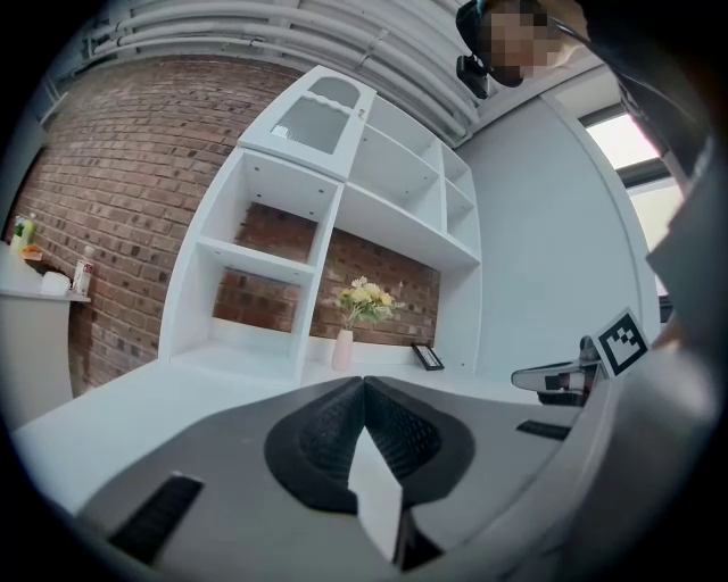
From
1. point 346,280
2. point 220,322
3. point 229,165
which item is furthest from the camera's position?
point 346,280

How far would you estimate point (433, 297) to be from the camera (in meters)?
0.982

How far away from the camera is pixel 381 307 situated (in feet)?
1.737

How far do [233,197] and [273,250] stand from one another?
10.24 inches

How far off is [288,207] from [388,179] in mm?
482

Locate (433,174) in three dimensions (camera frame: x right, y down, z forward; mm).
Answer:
(309, -497, 637)

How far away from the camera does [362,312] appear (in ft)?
1.722

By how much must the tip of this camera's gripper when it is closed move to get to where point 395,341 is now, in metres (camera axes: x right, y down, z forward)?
(0.151, 0.211, 0.707)

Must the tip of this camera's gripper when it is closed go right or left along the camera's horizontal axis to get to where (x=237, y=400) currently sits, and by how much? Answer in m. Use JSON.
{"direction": "left", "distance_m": 0.198}

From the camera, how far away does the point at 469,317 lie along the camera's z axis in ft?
2.278

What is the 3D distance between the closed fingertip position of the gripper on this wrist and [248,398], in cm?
24.8

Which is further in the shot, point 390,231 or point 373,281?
point 373,281

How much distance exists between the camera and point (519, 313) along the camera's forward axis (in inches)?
29.26

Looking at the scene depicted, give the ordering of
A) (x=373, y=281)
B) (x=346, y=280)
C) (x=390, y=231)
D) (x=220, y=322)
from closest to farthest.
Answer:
1. (x=220, y=322)
2. (x=390, y=231)
3. (x=346, y=280)
4. (x=373, y=281)

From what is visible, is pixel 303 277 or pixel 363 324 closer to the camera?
pixel 303 277

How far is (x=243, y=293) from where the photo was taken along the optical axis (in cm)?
53.4

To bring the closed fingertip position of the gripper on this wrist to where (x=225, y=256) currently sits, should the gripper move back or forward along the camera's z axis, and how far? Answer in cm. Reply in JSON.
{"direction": "forward", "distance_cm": 21.2}

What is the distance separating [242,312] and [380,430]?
61.7 centimetres

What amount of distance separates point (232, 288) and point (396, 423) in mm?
652

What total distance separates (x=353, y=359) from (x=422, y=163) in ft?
2.739

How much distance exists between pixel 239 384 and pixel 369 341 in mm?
567

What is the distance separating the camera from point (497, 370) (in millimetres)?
761

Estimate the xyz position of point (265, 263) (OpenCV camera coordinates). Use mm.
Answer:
(-204, -53, 330)

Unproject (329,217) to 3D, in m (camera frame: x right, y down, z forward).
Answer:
(-0.079, -0.166, 0.381)

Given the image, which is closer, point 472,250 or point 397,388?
point 397,388

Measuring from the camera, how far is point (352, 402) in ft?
0.296

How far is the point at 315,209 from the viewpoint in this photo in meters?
0.516
